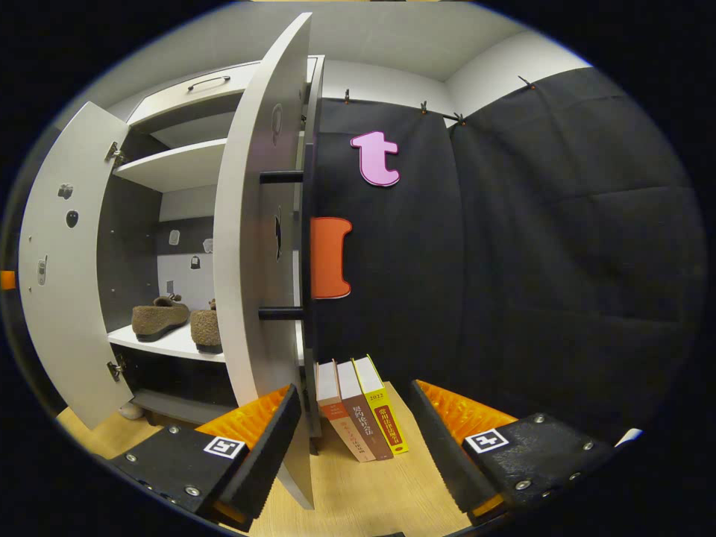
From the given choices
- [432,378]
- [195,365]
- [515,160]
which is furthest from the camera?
[432,378]

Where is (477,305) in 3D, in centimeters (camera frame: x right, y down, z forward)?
(50.5, 17.2, 90.8)

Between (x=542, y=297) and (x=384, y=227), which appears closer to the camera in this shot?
(x=542, y=297)

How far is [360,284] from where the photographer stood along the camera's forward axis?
879 millimetres

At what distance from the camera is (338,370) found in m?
0.479

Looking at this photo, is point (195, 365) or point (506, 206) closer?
point (195, 365)

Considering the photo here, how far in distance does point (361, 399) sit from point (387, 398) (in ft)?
0.175

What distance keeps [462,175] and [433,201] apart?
0.257 m

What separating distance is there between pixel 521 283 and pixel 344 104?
3.897 ft

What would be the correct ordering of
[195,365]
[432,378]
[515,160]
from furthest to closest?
[432,378] > [515,160] > [195,365]

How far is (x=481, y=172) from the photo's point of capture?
893 mm

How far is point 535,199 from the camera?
66.0 centimetres

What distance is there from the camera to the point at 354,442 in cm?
38.9

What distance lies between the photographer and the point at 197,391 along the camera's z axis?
446 mm

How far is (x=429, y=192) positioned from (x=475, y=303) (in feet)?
1.868

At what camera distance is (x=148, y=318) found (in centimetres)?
35.7

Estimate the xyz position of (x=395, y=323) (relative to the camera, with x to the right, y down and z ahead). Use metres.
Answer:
(0.146, 0.238, 0.891)

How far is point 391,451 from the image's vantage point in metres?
0.409

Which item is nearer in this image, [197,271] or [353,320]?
[197,271]

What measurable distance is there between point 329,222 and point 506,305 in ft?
2.481

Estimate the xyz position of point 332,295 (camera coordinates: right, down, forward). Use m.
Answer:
(-0.093, 0.112, 0.859)

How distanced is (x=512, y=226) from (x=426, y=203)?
36.9 cm

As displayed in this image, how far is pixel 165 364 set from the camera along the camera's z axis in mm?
531
